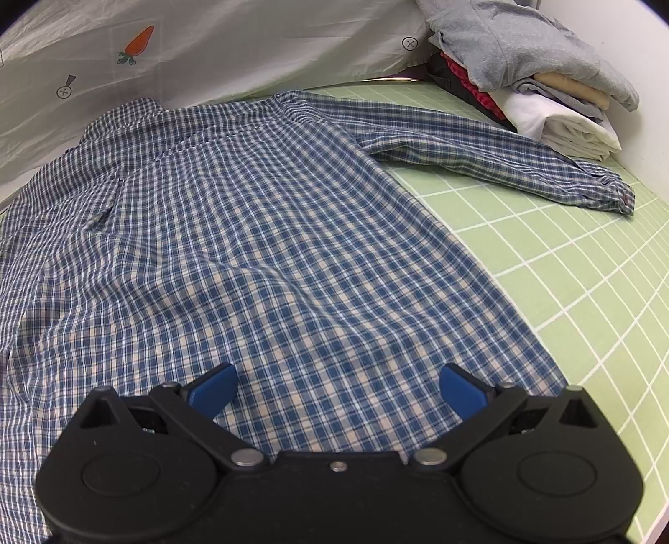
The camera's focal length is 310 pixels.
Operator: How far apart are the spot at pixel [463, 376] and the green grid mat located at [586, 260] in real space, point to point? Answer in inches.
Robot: 8.1 inches or so.
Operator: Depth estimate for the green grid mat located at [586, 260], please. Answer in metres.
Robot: Estimated at 0.211 metres.
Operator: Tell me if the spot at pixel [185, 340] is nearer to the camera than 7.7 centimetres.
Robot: no
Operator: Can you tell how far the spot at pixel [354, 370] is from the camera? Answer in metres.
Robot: About 0.152 metres.
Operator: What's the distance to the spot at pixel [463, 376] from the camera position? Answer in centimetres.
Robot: The depth is 10.6 centimetres.
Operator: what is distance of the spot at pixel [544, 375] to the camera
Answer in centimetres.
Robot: 14.3 centimetres from the camera.
